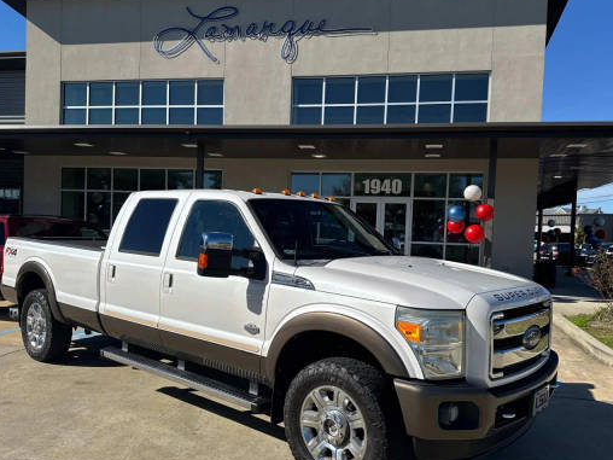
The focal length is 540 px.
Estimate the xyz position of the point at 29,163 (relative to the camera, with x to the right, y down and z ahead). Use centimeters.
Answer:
(-996, -238, 1942)

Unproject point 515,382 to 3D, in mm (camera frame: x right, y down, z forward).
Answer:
(1324, 962, 3365)

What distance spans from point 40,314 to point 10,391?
3.77ft

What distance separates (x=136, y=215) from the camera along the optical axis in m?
5.13

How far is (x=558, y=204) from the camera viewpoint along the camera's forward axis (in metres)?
34.6

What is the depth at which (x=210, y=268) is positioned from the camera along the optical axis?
3.63 meters

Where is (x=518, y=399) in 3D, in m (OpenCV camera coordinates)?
(1.32, 1.05, 3.31)

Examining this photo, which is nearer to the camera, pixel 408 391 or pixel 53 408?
pixel 408 391

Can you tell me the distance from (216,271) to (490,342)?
1815 mm

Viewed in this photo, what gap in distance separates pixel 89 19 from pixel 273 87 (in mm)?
7438

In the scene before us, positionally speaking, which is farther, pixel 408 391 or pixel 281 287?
pixel 281 287

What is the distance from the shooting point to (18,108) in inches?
876

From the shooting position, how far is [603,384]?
6.07m

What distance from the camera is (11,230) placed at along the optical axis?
8.92 m

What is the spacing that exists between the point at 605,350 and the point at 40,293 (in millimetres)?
7149

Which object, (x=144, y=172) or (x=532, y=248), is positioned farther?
(x=144, y=172)

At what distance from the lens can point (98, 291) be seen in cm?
524

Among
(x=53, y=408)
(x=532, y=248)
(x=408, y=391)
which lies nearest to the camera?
(x=408, y=391)

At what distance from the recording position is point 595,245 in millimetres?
25458

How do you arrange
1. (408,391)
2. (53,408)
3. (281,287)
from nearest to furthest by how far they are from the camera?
(408,391) → (281,287) → (53,408)

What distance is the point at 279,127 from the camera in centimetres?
1266

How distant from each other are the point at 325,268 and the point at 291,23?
52.3 feet

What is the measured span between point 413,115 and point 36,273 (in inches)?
518
